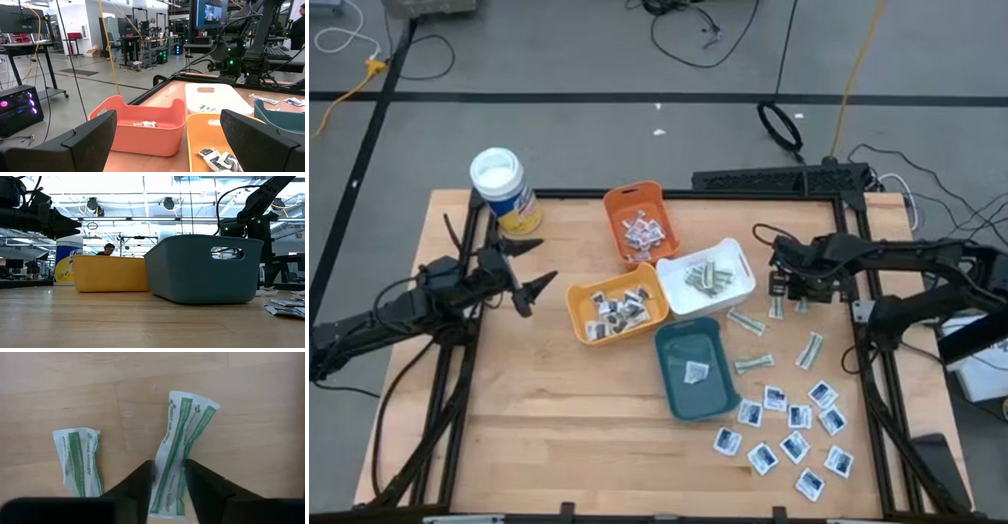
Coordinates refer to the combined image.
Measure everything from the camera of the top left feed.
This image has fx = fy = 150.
The orange tray at [142, 129], relative to the gripper: left side or right side? left
What's the forward offset of the orange tray at [142, 129] from the fingertips along the tool axis? (in centimeters) Just the number. 13.6
